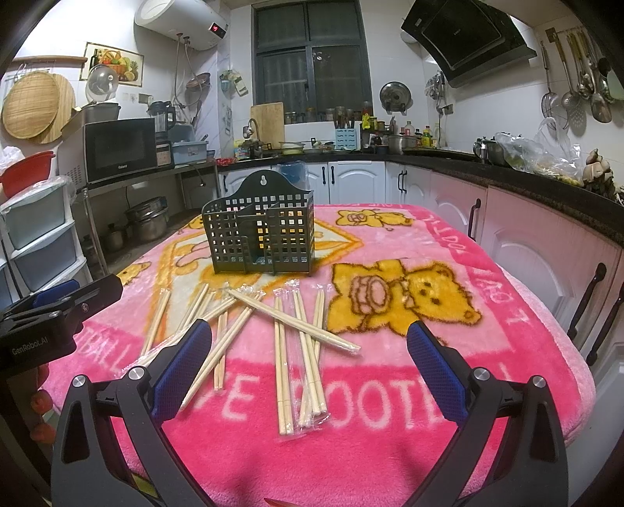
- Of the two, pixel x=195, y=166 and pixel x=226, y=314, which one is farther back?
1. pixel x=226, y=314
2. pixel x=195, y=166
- 2.
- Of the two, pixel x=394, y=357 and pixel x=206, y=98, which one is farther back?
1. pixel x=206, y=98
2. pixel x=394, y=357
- 1.
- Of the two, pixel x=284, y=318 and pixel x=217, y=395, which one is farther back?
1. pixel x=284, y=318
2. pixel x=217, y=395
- 1.
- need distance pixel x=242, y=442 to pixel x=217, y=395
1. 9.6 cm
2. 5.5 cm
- 2.
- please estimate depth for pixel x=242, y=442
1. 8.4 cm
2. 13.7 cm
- 2.
